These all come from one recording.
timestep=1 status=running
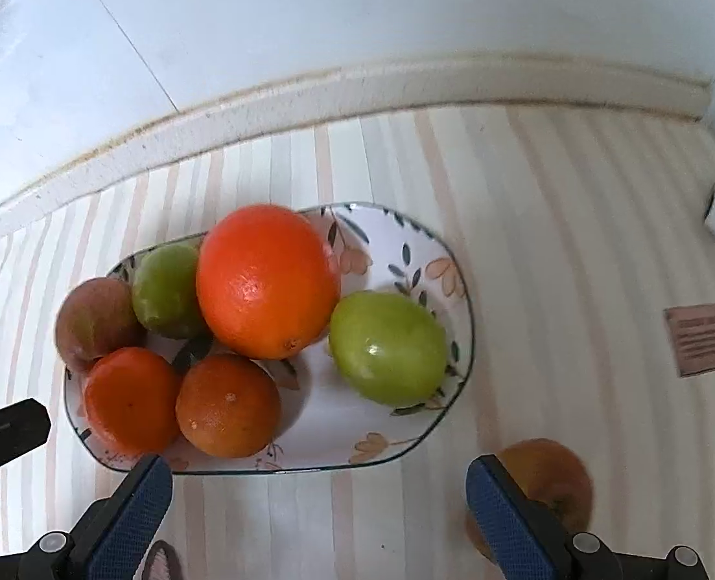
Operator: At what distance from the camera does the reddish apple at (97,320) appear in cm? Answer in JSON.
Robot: {"estimate_cm": 20.2}
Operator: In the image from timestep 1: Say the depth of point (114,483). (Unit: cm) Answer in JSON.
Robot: {"estimate_cm": 21.7}
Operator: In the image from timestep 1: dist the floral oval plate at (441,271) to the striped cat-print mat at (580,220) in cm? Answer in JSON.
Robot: {"estimate_cm": 12.6}
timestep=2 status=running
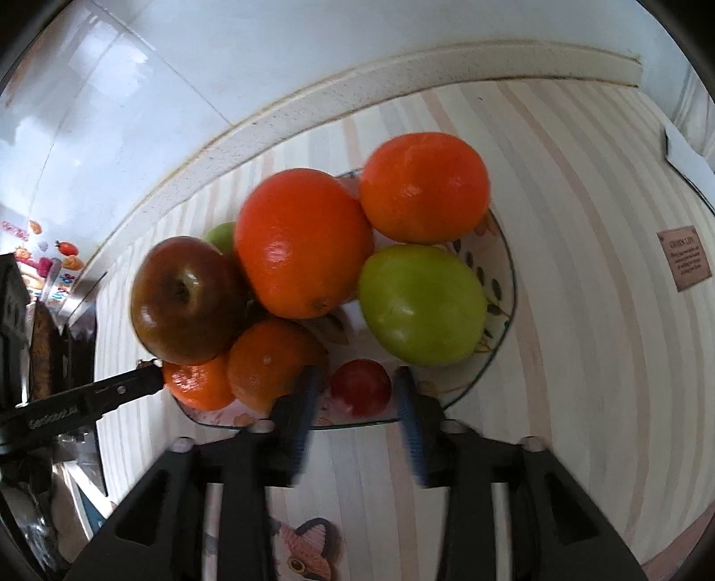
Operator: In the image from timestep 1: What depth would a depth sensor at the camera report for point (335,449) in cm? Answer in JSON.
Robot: {"estimate_cm": 19.5}
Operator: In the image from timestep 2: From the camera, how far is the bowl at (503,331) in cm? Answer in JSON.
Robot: {"estimate_cm": 11.7}
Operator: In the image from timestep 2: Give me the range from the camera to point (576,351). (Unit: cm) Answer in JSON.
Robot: {"estimate_cm": 12.1}
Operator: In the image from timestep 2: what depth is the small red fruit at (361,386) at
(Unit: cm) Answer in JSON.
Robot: {"estimate_cm": 10.8}
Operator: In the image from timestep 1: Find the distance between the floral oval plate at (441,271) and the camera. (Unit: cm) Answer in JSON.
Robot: {"estimate_cm": 22.6}
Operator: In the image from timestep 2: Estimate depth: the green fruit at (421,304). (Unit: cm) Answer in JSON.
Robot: {"estimate_cm": 10.5}
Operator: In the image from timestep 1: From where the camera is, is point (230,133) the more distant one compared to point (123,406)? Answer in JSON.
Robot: {"estimate": true}
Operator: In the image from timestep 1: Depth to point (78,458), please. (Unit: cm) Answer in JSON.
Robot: {"estimate_cm": 22.8}
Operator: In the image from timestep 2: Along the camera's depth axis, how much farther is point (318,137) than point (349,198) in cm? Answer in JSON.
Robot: {"estimate_cm": 11.3}
